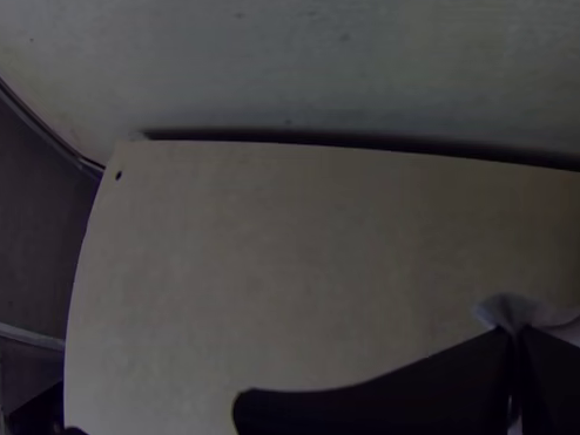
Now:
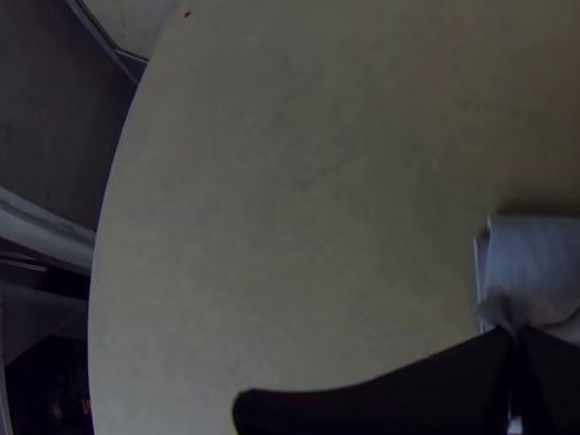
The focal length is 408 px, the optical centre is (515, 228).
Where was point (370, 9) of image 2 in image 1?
[325, 245]
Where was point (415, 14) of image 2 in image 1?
[391, 267]
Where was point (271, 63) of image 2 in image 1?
[201, 319]
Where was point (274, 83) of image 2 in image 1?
[206, 358]
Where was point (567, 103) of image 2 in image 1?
out of view
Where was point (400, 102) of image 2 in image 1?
out of view
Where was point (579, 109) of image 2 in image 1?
out of view
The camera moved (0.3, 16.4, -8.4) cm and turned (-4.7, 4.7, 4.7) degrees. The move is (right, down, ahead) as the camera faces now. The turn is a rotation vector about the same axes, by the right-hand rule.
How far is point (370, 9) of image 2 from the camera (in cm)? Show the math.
Same point in image 1: (325, 245)
Lens distortion: too large to triangulate
Depth ≈ 25.5 cm
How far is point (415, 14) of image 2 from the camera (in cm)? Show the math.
Same point in image 1: (391, 267)
Lens distortion: too large to triangulate
Depth ≈ 25.9 cm
